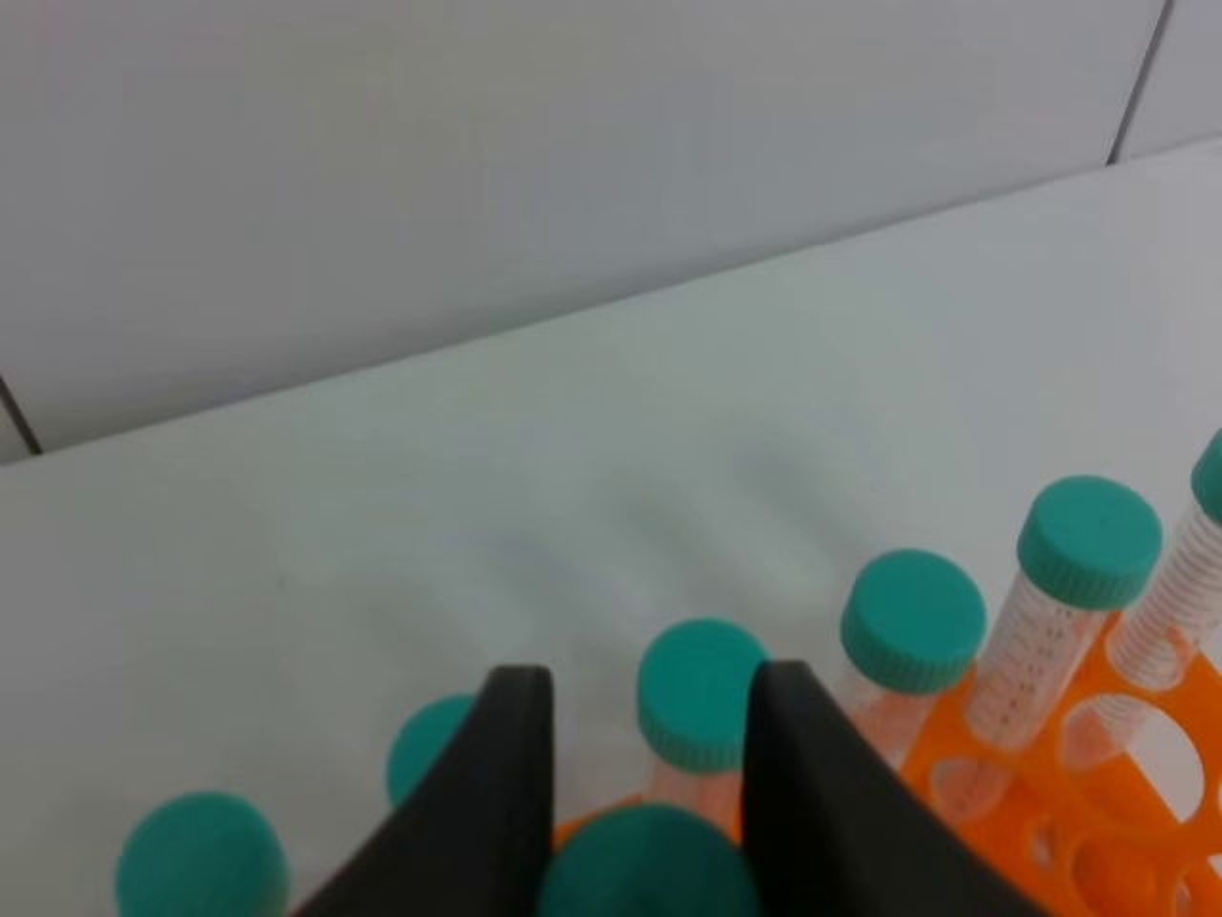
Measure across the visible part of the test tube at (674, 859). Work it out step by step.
Real size: about 1.7 cm
Edges: (552, 859), (743, 859)
Apparent size = 743 - 552 = 191 px
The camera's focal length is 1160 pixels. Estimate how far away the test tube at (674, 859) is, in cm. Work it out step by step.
Depth = focal length * real size / apparent size = 1160 * 1.7 / 191 = 10.3 cm
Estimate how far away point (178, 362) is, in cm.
34.9
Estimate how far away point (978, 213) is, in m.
0.421
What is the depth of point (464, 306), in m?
0.380
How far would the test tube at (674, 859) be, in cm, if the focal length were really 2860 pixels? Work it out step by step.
Depth = focal length * real size / apparent size = 2860 * 1.7 / 191 = 25.5 cm
